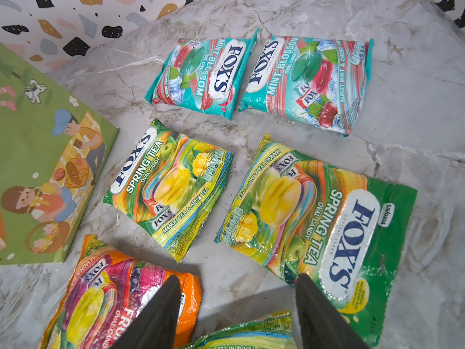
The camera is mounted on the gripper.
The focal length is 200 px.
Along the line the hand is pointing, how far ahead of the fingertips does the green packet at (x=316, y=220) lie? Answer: 0.086m
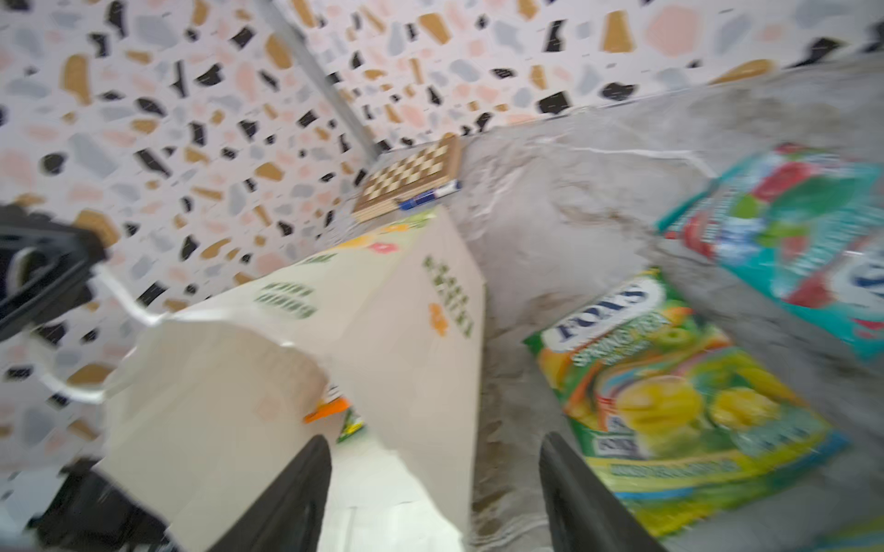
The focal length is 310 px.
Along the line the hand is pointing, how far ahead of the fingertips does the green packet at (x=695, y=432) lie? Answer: 0.071m
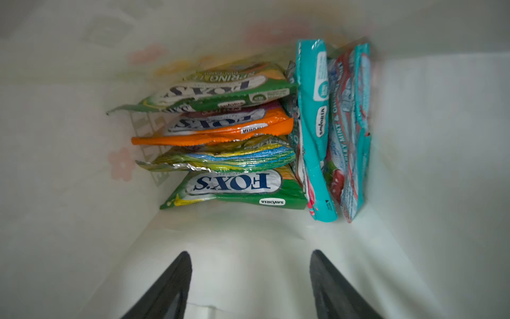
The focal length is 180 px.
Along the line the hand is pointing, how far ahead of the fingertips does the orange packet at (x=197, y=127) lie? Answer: 0.100m
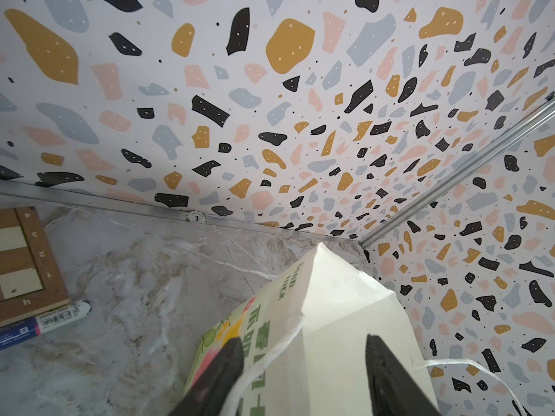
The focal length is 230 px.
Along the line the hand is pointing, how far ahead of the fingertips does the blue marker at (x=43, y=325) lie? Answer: 0.115m
